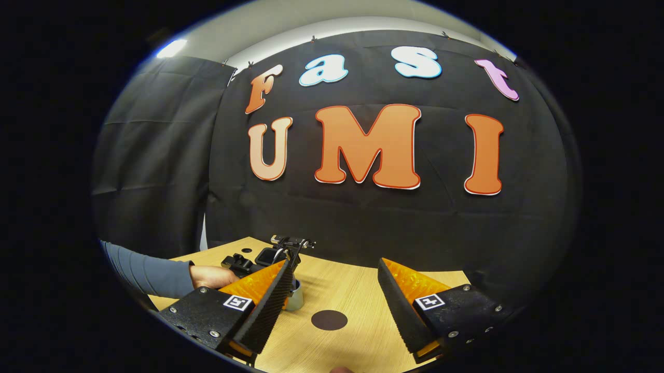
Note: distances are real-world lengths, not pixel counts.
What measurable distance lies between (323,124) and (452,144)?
426 mm

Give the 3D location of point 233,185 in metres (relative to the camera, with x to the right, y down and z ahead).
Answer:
(-0.544, -0.032, 0.796)

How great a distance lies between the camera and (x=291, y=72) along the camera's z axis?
597mm

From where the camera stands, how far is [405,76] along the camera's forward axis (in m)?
0.397

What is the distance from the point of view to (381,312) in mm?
335

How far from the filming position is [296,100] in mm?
586

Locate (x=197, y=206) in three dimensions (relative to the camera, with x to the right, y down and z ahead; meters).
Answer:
(-0.777, 0.101, 0.715)

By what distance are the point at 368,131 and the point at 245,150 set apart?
2.097ft

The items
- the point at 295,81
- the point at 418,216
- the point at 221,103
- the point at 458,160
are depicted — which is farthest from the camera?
the point at 221,103

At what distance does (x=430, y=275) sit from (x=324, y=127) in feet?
2.380

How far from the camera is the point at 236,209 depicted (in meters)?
0.774

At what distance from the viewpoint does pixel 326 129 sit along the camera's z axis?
534 mm

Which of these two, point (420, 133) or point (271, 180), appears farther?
point (271, 180)

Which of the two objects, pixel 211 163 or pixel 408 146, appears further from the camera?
pixel 211 163

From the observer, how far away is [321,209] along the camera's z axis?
607 millimetres

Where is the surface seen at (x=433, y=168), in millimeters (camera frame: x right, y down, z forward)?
(291, -73, 416)

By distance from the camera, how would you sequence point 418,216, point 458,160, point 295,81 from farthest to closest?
1. point 295,81
2. point 418,216
3. point 458,160

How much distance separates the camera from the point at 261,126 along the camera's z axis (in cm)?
68.2

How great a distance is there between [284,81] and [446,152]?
778 millimetres

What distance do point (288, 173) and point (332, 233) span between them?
317mm

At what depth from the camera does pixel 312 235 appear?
658 millimetres

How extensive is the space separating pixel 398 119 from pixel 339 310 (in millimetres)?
657

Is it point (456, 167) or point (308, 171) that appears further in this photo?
point (308, 171)
